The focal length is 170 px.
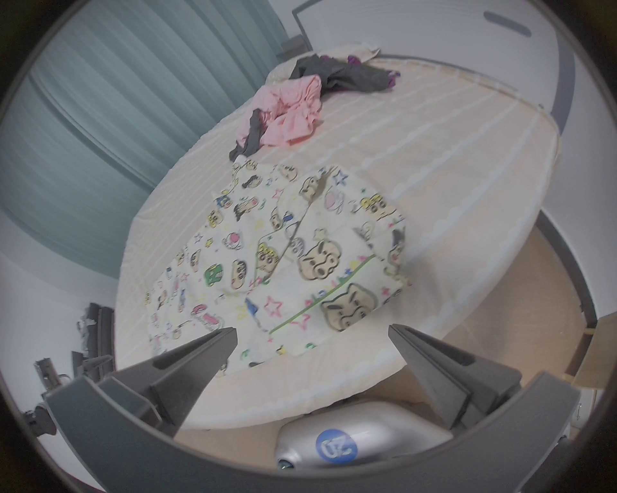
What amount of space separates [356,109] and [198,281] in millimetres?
546

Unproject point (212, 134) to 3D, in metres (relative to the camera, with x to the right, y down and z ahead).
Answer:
(-0.546, -0.641, 0.765)

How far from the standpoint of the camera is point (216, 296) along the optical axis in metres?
0.264

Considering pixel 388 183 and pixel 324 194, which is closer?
pixel 388 183

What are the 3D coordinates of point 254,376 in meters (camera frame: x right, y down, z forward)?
(-0.071, 0.175, 0.184)

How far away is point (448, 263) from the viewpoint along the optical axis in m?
0.158

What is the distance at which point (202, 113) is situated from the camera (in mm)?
979

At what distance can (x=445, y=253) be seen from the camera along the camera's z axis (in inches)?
6.45

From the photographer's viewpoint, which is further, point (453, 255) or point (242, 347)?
point (242, 347)

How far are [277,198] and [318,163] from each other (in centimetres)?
10.4

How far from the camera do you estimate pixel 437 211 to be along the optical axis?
0.605 ft

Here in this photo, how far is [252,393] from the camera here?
0.574ft

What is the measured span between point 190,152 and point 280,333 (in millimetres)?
1171

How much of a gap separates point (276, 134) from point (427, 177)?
35.2 centimetres

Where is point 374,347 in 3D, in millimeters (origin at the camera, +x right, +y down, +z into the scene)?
(72, 109, 156)

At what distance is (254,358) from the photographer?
0.626 feet

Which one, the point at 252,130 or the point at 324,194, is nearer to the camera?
the point at 324,194

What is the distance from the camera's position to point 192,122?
0.984m

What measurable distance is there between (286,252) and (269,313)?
95 millimetres

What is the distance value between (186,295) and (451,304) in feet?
1.459

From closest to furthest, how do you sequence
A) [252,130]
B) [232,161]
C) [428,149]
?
1. [428,149]
2. [252,130]
3. [232,161]

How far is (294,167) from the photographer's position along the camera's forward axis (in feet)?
1.063

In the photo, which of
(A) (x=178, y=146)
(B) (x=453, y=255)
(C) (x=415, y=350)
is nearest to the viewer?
(C) (x=415, y=350)
